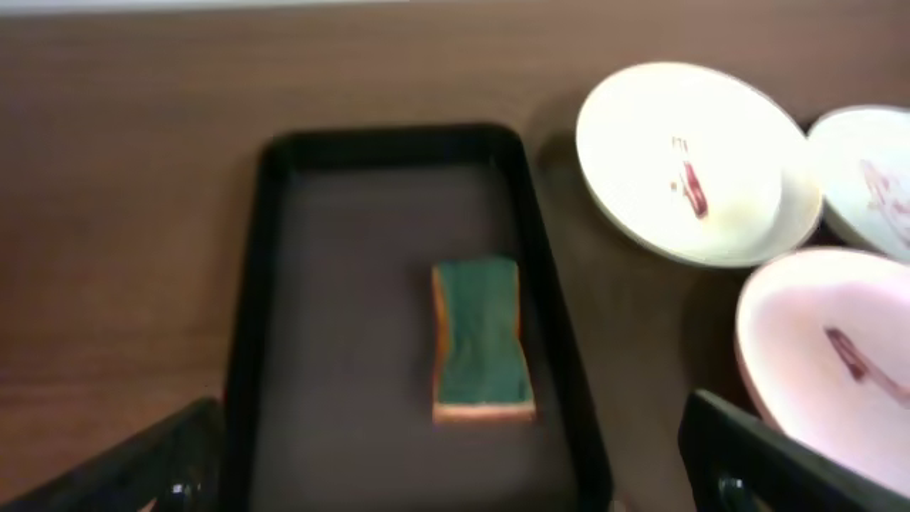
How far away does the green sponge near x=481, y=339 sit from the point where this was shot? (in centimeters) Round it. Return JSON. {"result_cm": 26}
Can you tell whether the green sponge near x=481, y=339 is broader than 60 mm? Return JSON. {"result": false}
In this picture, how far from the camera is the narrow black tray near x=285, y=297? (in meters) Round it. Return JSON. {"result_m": 0.30}
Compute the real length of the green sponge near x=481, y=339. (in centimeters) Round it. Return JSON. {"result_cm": 10}
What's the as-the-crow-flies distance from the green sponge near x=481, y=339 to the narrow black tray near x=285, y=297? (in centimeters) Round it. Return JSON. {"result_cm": 13}
